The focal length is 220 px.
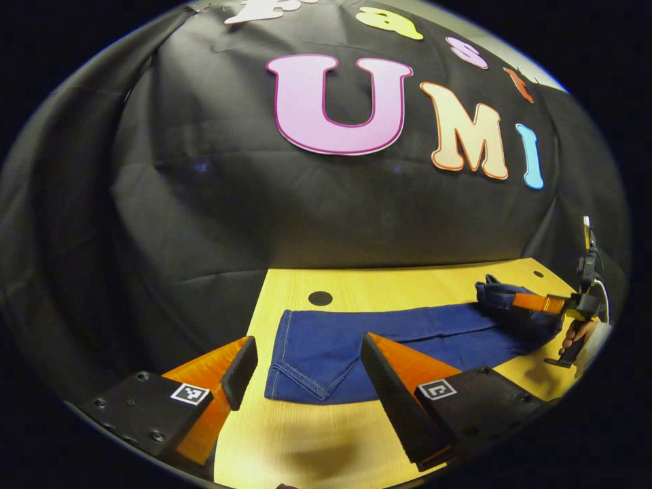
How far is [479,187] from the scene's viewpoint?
0.49 meters

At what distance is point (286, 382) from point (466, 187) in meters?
0.64

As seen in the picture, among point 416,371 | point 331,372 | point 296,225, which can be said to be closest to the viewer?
point 416,371

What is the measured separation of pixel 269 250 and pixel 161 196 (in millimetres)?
324

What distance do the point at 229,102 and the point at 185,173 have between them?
212 mm

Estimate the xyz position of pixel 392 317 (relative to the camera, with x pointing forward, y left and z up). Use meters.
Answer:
(0.400, -0.135, -0.164)

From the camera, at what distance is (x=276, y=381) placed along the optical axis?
239 mm

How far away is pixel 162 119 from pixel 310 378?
65.8 centimetres

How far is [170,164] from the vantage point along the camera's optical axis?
37.8cm

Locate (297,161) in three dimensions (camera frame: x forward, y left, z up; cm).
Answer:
(43.4, 5.9, 20.4)

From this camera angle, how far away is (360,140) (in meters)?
0.41

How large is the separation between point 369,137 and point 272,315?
465 mm

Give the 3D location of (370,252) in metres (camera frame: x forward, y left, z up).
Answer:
(0.566, -0.118, -0.023)

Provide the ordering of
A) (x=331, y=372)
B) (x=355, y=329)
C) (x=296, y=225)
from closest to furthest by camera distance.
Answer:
(x=331, y=372) → (x=355, y=329) → (x=296, y=225)

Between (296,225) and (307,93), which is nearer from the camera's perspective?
(307,93)

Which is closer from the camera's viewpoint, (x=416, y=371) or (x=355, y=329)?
(x=416, y=371)

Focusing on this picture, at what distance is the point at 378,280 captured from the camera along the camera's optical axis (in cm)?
54.8

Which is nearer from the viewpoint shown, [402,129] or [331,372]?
[331,372]

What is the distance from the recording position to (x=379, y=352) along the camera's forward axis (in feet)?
0.37

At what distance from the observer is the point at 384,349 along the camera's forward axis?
118 mm

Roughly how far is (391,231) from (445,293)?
0.23 meters

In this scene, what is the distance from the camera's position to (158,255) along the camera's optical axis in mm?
472

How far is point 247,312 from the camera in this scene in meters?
0.62
